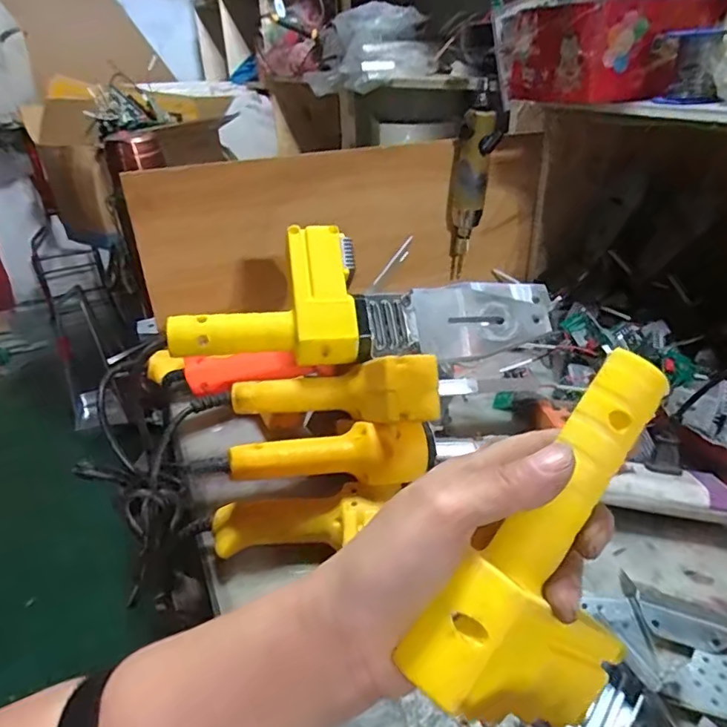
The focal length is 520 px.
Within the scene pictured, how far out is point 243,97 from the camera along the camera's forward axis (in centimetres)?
153.4

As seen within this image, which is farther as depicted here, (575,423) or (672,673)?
(672,673)

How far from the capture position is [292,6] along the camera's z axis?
1.361 meters

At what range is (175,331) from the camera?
406 mm

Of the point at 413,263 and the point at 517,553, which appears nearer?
the point at 517,553

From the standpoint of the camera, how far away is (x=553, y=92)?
55.5 centimetres

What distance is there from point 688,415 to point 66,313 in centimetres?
247.2

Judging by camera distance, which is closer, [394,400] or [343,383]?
[394,400]

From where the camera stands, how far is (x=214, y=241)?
0.566 meters

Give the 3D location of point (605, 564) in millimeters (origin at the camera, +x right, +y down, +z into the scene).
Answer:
(190, 158, 409)

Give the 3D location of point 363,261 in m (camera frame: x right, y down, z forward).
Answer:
(0.000, -0.137, 0.699)

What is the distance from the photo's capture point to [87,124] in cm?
105.6

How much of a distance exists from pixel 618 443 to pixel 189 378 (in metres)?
0.368

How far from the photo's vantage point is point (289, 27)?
4.330 ft

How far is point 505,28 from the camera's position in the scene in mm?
600

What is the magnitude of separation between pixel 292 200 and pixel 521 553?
501mm

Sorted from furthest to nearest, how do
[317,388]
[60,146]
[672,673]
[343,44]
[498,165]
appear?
[60,146], [343,44], [498,165], [317,388], [672,673]

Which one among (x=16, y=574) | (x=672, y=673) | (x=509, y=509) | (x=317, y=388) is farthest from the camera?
(x=16, y=574)

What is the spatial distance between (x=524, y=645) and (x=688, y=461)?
1.163ft

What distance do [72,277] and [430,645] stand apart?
9.259 feet

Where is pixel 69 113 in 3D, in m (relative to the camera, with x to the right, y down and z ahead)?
(-0.601, -0.512, 1.063)

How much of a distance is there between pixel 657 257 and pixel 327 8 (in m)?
0.926

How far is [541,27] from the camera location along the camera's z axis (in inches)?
21.37
